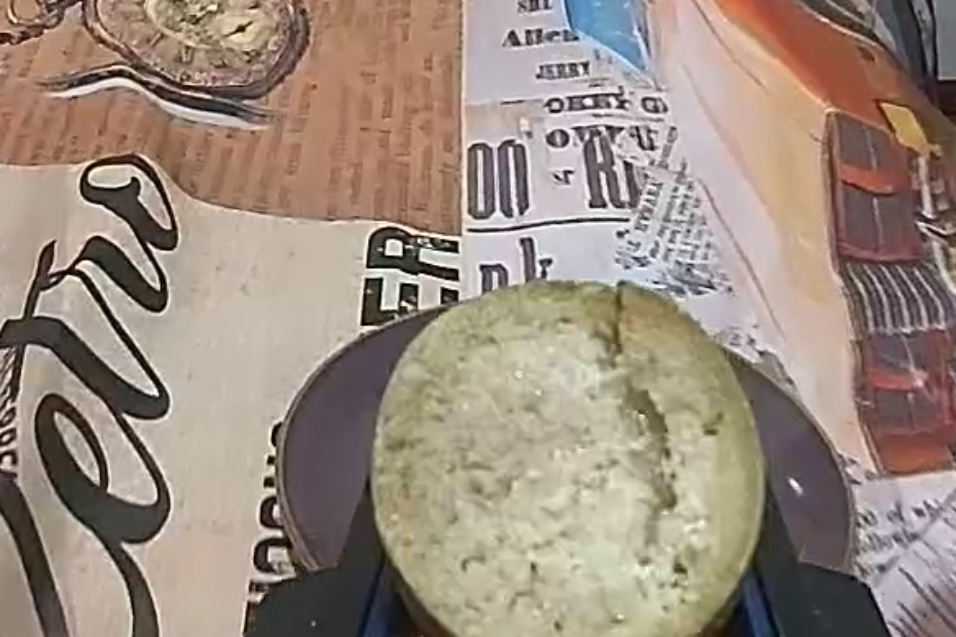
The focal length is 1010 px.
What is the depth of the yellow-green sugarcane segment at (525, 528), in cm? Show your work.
Real size ≈ 3.5 cm
Opposite edges: (375, 528), (763, 528)
Size in the image = 763 - 375 = 388 px
Depth = focal length * real size / size in the image = 1010 * 3.5 / 388 = 9.1 cm
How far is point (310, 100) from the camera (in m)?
0.507
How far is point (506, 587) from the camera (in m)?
0.083
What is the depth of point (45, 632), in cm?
25.6
